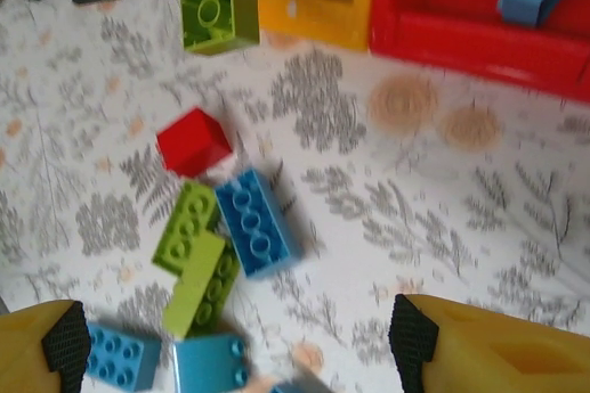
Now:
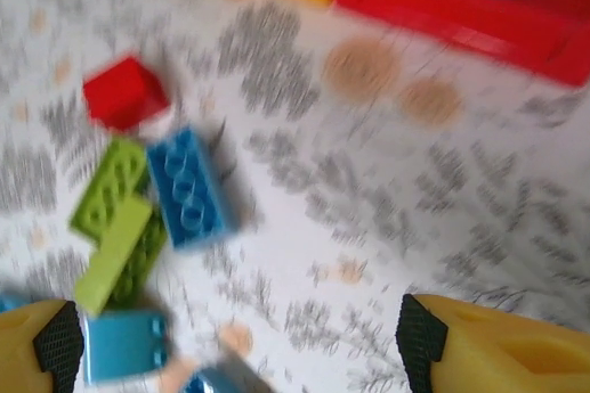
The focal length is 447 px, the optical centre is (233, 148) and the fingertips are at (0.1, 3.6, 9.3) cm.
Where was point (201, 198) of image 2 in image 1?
[267, 229]
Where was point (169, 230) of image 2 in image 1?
[241, 260]
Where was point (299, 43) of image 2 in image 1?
[343, 85]
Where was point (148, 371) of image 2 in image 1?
[231, 390]
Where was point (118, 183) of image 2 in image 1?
[192, 221]
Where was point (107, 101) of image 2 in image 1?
[179, 150]
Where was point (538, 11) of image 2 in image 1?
[557, 42]
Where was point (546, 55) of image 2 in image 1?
[574, 77]
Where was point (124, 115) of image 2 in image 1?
[194, 161]
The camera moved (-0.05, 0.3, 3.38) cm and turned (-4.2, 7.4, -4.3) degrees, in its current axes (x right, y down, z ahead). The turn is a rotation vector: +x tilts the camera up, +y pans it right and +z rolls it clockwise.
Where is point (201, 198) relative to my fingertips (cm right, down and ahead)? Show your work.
In image 1: (267, 229)
Lens distortion: small
Corrected for the turn = (267, 229) rotated by (4.2, -7.4, 4.3) degrees = (204, 196)
Shift in x = 204 − 201 = 3 px, too small to triangulate
Estimated depth ≈ 23.9 cm
Right of the camera = (x − centre x) × depth / focal length = (201 − 233) × 23.9 / 447 = -1.7 cm
Down from the camera = (y − centre y) × depth / focal length = (198 − 148) × 23.9 / 447 = 2.7 cm
Offset = (right, down, depth) − fingertips = (-1.7, 2.7, 23.9) − (0.1, 3.6, 9.3) = (-1.8, -0.9, 14.6) cm
Between the fingers? no
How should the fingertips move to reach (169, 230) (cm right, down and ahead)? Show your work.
In image 1: (241, 260)
Lens distortion: small
Corrected for the turn = (241, 260) rotated by (4.2, -7.4, 4.3) degrees = (176, 225)
Shift in x = 176 − 169 = 7 px, too small to triangulate
Estimated depth ≈ 23.4 cm
Right of the camera = (x − centre x) × depth / focal length = (169 − 233) × 23.4 / 447 = -3.4 cm
Down from the camera = (y − centre y) × depth / focal length = (230 − 148) × 23.4 / 447 = 4.3 cm
Offset = (right, down, depth) − fingertips = (-3.4, 4.3, 23.4) − (0.1, 3.6, 9.3) = (-3.5, 0.7, 14.1) cm
Between the fingers? no
